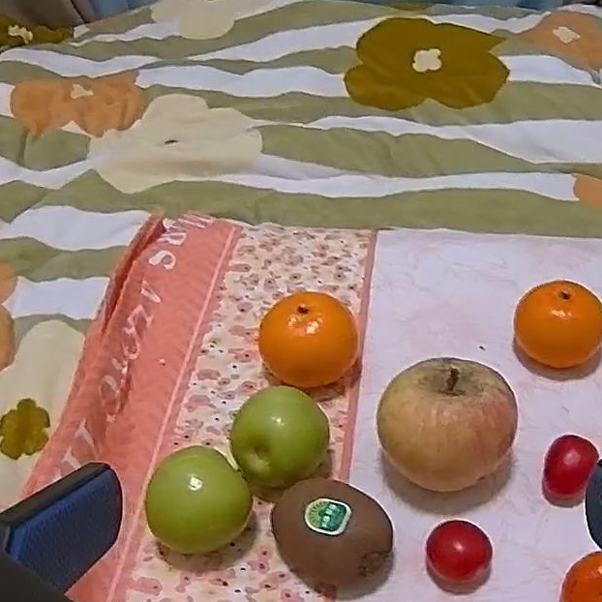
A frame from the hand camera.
Question: At a 10 centimeters opening, is the kiwi located at (329,529) too wide for the gripper fingers? (yes/no)
Answer: no

Question: If you start at the kiwi located at (329,529) and move toward the apple located at (281,429) in the picture, do you go down or up?
Answer: up

